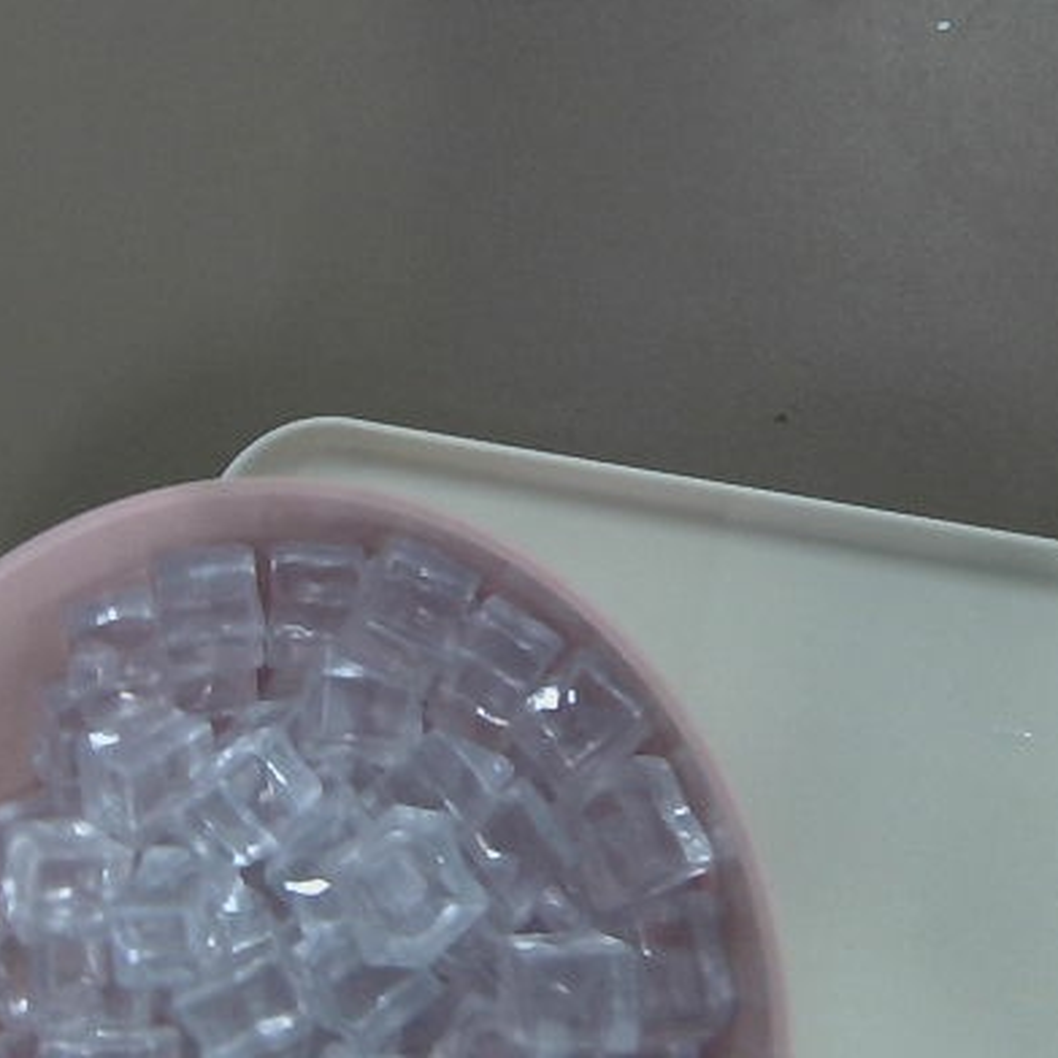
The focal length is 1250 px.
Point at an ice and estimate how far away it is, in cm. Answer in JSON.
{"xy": [634, 826], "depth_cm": 25.5}
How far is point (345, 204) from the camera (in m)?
0.37
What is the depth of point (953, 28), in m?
0.36
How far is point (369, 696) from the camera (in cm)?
27.2
